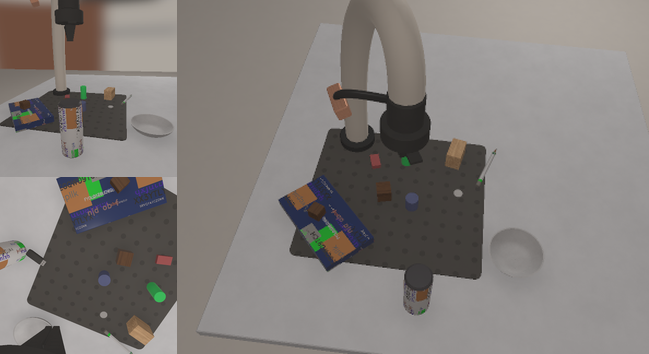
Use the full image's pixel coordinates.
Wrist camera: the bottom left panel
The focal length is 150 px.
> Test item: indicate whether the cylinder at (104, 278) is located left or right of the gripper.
right
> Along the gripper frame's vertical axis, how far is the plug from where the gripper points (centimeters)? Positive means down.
-0.8
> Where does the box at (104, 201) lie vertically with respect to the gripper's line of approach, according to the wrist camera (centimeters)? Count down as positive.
-13.7
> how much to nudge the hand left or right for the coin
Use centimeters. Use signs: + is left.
-5.0
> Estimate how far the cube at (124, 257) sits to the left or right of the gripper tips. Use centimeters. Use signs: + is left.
-9.7
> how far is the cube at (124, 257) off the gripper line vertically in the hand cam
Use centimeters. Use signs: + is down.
-1.3
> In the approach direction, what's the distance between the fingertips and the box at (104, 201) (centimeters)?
23.9
